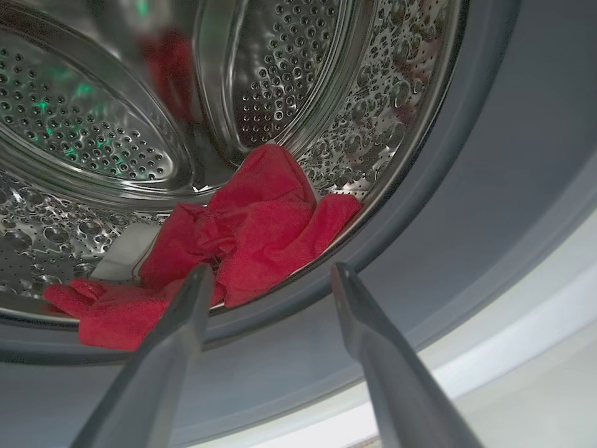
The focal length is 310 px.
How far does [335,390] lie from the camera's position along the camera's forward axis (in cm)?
15.2

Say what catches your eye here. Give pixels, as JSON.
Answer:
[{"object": "red clothes", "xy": [254, 231]}]

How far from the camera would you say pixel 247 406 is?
155 mm

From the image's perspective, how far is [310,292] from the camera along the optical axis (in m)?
0.185

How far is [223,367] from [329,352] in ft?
0.194

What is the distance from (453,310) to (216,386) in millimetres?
122

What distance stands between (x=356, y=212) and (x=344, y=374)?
0.088 meters

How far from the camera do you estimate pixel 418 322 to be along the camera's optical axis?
134mm

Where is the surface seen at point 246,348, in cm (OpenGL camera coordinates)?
(-3.0, -7.1, -17.4)

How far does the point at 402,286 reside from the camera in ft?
0.482

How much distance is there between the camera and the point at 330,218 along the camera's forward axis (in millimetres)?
189

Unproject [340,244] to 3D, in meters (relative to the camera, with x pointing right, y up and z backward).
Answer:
(0.024, -0.012, -0.186)

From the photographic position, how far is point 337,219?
0.189 m

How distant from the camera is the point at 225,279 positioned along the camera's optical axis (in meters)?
0.172
